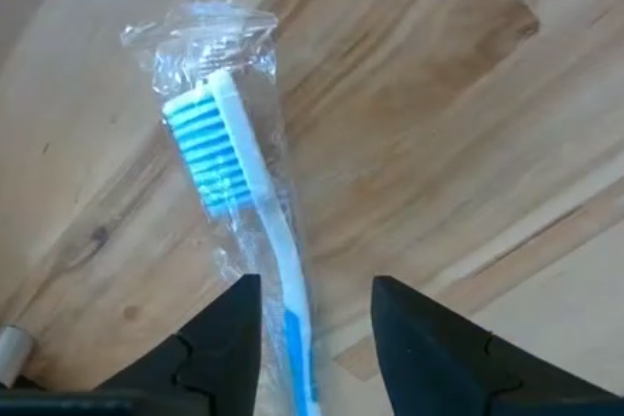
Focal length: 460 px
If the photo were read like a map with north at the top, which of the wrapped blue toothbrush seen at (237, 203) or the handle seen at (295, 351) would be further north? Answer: the wrapped blue toothbrush
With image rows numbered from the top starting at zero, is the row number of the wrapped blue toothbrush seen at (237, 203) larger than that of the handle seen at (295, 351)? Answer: no
